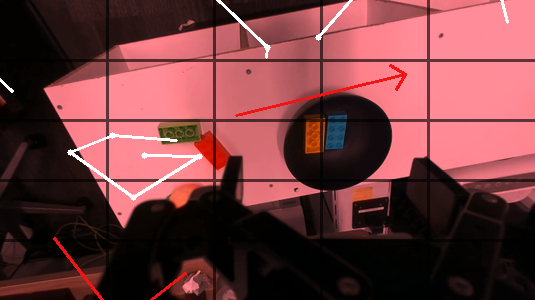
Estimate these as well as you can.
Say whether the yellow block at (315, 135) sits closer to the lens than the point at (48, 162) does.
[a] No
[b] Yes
[b]

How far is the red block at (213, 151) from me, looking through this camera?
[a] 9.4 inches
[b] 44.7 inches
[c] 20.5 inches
[c]

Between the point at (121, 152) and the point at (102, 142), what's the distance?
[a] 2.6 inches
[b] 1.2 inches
[b]

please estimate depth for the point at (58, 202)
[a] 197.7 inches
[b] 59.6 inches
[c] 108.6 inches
[b]

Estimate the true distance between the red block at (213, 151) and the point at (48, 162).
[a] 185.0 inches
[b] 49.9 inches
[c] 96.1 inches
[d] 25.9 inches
[b]

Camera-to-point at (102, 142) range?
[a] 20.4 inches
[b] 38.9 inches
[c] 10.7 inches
[a]

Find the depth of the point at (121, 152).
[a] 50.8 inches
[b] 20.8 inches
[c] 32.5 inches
[b]

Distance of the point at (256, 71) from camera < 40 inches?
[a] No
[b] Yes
[b]

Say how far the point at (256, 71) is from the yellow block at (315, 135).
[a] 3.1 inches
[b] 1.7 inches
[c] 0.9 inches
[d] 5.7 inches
[d]

